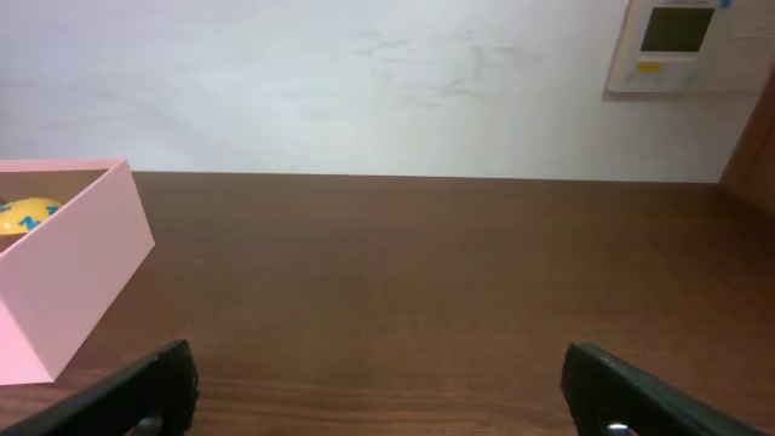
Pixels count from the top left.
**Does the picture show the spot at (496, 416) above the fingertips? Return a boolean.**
False.

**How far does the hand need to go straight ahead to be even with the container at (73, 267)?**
19 cm.

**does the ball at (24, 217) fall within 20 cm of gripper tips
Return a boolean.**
False

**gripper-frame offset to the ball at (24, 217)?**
Left by 33 cm / down by 8 cm / forward by 25 cm.

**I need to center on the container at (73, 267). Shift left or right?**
Left.

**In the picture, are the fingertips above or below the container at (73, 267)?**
Below.

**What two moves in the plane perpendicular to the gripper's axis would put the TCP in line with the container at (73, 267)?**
Left by 25 cm / down by 9 cm.

